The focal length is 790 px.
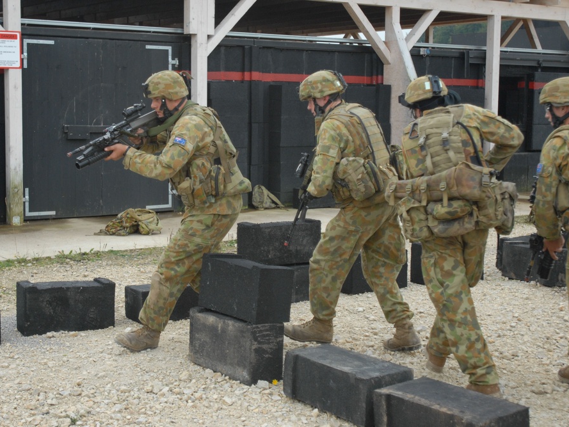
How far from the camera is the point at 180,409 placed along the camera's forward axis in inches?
181

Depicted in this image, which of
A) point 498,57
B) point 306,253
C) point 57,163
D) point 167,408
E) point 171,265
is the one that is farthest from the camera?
point 498,57

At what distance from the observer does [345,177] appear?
5.33 meters

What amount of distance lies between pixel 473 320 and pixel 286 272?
45.8 inches

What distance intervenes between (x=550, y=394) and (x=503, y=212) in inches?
46.9

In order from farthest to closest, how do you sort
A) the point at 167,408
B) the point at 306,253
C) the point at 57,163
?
the point at 57,163 > the point at 306,253 > the point at 167,408

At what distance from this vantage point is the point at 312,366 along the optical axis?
4.54m

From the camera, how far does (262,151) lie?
40.7ft

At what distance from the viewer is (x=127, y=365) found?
5.28 metres

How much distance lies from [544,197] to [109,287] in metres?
3.29

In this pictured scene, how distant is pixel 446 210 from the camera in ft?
15.3

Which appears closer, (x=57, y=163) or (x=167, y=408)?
(x=167, y=408)

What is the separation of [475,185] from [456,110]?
52 centimetres

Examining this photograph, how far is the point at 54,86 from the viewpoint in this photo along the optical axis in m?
10.4

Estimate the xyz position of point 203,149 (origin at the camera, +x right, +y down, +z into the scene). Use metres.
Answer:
(-0.56, -0.44, 5.49)

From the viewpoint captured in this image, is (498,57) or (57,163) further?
(498,57)

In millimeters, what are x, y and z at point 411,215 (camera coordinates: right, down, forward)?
(784, 12, 4888)

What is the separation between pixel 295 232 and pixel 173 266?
5.81ft

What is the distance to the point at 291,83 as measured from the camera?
12398 mm

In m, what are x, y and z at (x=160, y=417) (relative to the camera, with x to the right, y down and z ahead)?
(-0.69, 1.15, 4.46)

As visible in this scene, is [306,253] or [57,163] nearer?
[306,253]

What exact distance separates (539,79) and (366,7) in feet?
11.6

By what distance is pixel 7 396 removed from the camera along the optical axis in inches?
185
